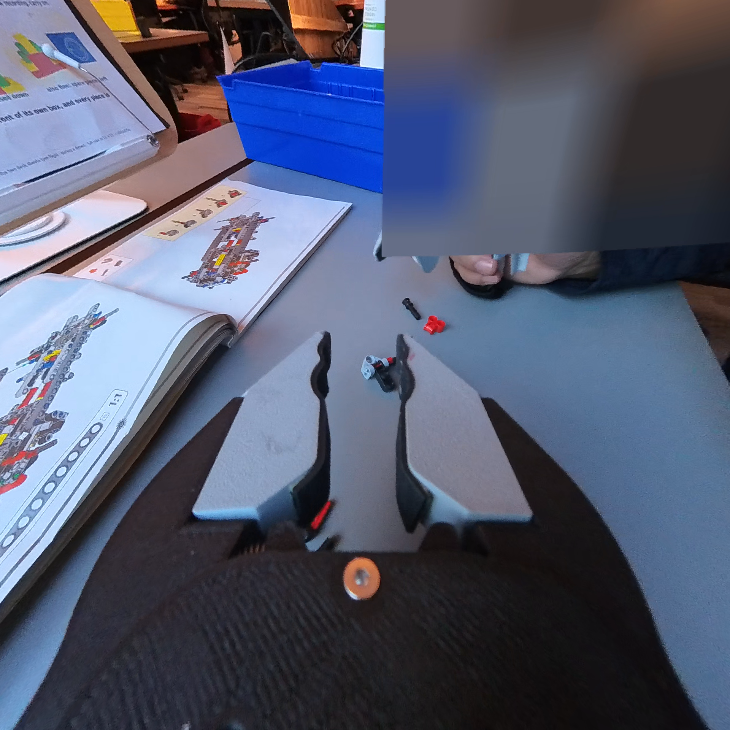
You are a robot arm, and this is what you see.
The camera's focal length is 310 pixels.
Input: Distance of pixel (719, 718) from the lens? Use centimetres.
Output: 12.1 centimetres
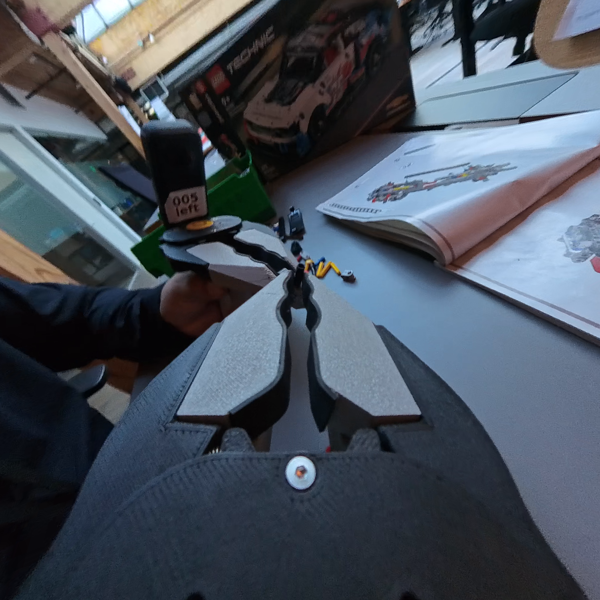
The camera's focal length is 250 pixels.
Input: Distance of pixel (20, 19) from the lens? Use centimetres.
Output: 319.0 centimetres
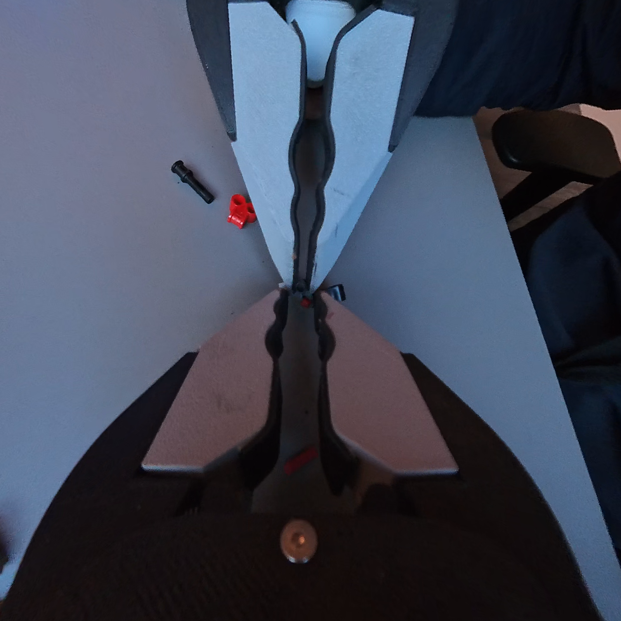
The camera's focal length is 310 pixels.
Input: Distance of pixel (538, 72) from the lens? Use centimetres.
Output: 26.3 centimetres
